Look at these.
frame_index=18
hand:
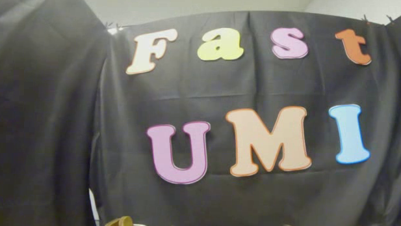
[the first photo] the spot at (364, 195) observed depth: 64.0 cm.
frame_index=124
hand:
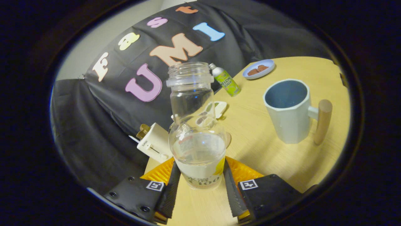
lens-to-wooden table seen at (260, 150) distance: 20.0 cm.
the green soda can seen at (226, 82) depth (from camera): 39.9 cm.
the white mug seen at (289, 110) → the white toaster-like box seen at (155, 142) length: 43.1 cm.
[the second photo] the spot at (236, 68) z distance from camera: 71.9 cm.
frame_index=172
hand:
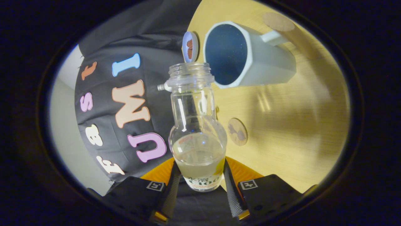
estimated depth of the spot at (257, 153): 24.3 cm.
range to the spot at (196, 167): 9.4 cm.
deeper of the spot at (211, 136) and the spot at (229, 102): The spot at (229, 102).
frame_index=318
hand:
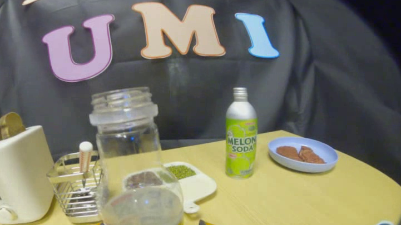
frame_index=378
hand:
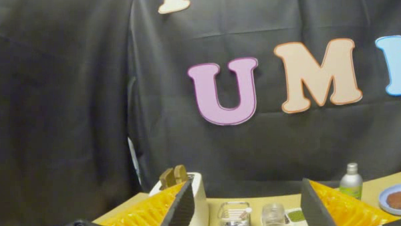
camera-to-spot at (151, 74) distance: 98.1 cm.
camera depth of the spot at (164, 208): 11.4 cm.
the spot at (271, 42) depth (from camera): 81.2 cm.
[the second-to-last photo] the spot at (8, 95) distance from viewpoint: 41.4 cm.
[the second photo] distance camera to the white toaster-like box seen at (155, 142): 36.9 cm.
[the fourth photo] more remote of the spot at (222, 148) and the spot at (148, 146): The spot at (222, 148).
